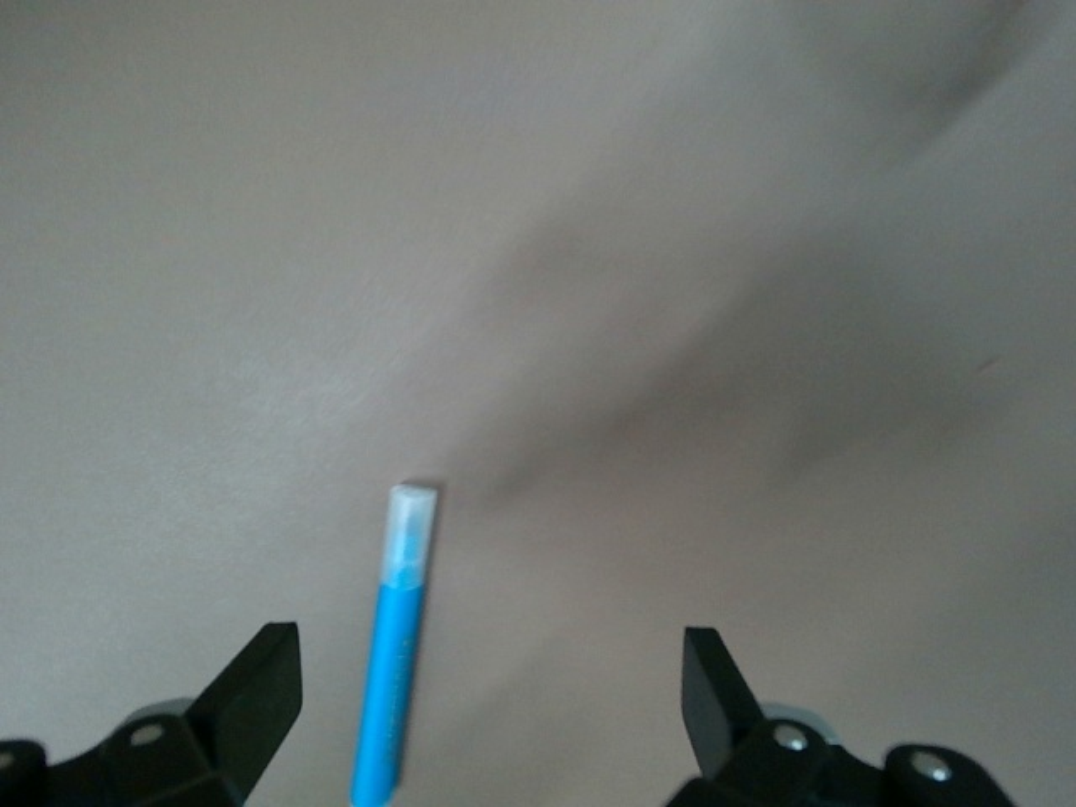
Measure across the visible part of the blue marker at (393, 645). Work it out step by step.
Actual size: about 1.8 cm
Edges: (371, 643), (418, 649)
Apparent size = sqrt((418 - 371)^2 + (649 - 643)^2) = 47 px
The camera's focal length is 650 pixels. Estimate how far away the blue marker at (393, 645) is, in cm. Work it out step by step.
Distance from the camera = focal length * actual size / apparent size = 650 * 1.8 / 47 = 24.9 cm
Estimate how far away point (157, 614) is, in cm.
25.1
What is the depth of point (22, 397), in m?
0.24
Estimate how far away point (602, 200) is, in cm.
22.5
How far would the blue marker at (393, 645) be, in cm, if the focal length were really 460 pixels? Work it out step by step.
Distance from the camera = focal length * actual size / apparent size = 460 * 1.8 / 47 = 17.6 cm
